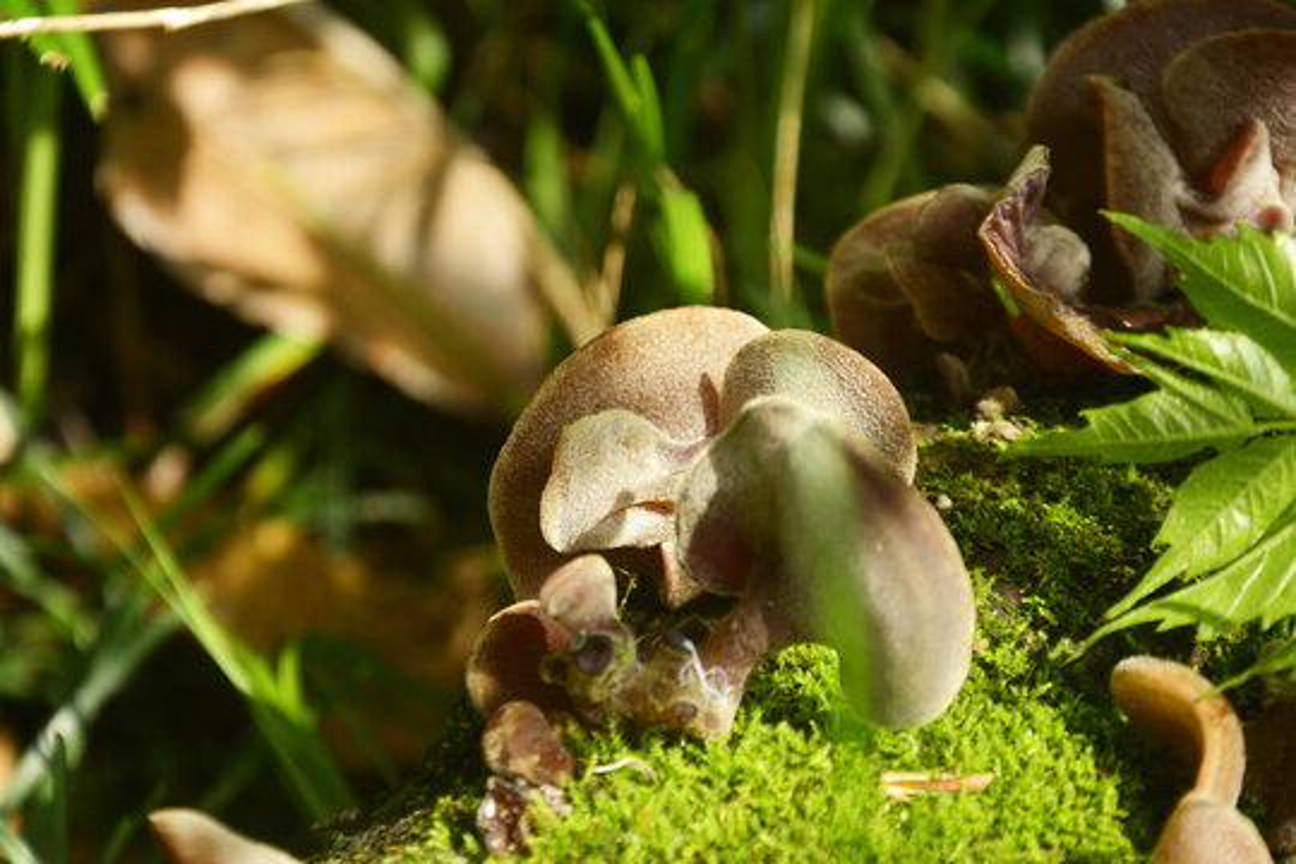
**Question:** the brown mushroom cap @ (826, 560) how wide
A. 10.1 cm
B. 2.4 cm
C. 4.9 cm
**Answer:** B.

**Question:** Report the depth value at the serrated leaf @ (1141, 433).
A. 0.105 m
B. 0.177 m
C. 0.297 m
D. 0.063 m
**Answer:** B.

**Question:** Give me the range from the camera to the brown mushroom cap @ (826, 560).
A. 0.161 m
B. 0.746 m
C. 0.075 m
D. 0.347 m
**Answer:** A.

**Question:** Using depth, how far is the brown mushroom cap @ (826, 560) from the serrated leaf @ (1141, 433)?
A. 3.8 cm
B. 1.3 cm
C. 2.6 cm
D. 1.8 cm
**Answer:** A.

